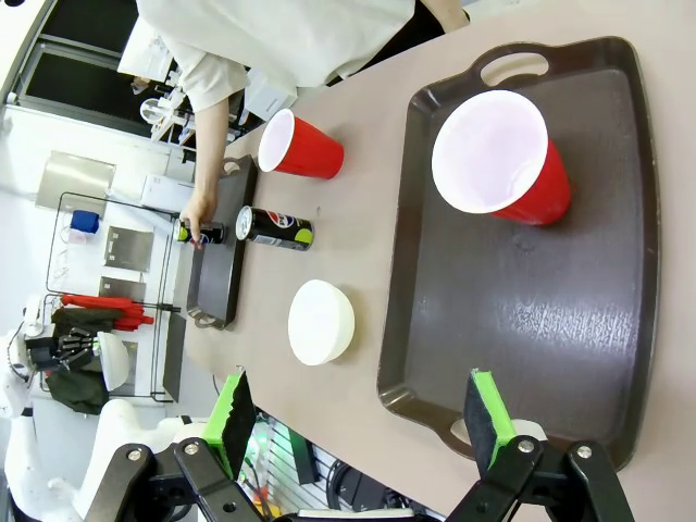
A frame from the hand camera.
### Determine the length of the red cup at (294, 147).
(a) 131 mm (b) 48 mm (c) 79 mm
a

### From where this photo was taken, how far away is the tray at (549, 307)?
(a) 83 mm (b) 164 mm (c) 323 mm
c

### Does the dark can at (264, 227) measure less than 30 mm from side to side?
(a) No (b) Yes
a

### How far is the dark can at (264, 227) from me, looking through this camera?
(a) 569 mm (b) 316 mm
a

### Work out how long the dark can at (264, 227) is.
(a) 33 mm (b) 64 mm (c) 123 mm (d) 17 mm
c

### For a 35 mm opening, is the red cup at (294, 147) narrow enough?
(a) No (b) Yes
a

